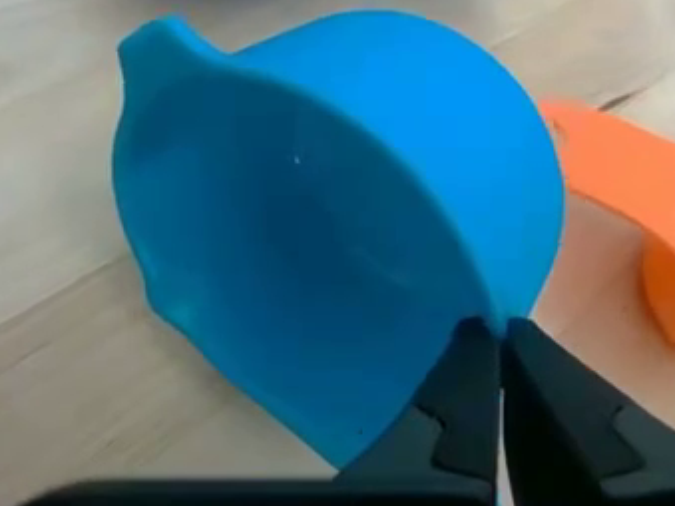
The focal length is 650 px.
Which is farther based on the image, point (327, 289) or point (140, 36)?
point (327, 289)

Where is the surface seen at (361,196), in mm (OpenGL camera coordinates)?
(6, 13, -148)

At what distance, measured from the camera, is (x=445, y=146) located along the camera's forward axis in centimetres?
10.1

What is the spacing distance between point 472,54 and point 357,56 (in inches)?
1.02

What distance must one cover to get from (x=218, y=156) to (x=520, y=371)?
0.284 feet

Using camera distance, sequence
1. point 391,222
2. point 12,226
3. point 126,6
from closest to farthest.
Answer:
point 391,222
point 12,226
point 126,6

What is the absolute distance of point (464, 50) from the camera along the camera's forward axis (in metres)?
0.119

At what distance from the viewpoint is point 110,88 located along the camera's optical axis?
0.185 m

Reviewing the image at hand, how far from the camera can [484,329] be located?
0.099m

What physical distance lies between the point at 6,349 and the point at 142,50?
8.8 cm

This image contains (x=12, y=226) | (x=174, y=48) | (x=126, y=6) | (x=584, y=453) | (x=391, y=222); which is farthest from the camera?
(x=126, y=6)

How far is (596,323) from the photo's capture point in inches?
8.49

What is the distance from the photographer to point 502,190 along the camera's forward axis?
10.8 centimetres

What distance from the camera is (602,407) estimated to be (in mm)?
71

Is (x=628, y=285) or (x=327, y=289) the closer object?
(x=327, y=289)

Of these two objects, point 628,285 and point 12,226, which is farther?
point 628,285

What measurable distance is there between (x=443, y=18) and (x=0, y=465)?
18.7 cm

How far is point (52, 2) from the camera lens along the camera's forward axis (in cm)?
18.7

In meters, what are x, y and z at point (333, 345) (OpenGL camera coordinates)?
(0.000, -0.022, -0.155)

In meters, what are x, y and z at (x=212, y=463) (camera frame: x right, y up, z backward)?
(-0.031, -0.053, -0.168)

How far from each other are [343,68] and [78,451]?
0.112 meters

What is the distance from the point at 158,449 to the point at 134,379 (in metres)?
0.018

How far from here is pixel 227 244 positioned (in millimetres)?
156
